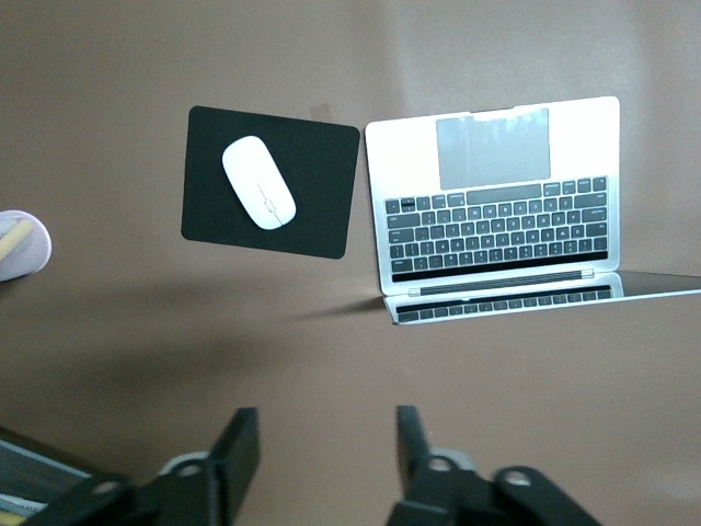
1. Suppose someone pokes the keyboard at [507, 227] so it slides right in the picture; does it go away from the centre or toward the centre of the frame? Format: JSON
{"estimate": "away from the centre"}
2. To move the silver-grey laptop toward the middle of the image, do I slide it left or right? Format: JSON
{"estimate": "left"}
